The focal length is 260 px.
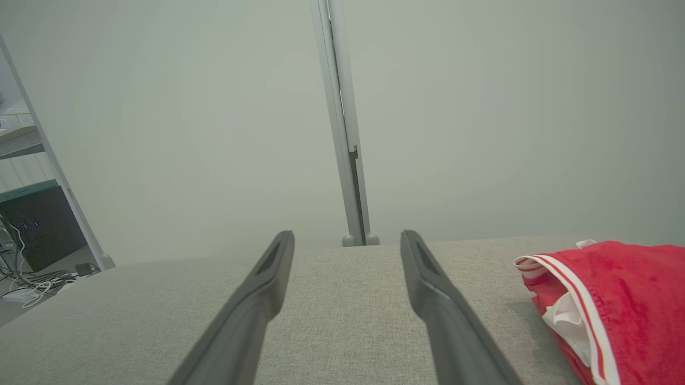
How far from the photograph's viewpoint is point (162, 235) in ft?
2.945

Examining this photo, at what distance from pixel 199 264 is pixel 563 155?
0.853m

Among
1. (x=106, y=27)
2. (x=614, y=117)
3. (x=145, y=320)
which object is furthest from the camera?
(x=106, y=27)

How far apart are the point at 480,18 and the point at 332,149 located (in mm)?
447

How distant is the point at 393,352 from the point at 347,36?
26.65 inches

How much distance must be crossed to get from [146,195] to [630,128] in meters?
1.343

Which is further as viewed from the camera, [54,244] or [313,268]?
[54,244]

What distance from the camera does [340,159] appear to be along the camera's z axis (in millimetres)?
721

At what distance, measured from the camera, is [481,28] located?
56.9 centimetres

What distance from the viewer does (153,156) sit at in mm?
806

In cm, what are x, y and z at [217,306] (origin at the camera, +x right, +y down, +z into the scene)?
(-16.6, 12.3, 34.7)

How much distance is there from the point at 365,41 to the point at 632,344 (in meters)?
0.691

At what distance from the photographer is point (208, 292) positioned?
15.44 inches

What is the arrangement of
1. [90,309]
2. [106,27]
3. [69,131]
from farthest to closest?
1. [69,131]
2. [106,27]
3. [90,309]

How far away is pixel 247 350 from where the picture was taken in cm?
6.7

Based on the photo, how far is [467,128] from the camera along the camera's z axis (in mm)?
637

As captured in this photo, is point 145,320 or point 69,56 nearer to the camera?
point 145,320

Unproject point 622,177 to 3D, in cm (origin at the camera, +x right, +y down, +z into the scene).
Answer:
(67.7, -8.7, 60.4)

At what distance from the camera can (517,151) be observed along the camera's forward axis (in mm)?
632

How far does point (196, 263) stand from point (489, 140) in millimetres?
718

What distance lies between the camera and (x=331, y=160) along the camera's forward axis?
725 mm

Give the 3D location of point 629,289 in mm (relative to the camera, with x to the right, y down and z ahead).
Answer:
(223, 59, 193)

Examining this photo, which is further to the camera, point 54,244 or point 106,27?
point 54,244
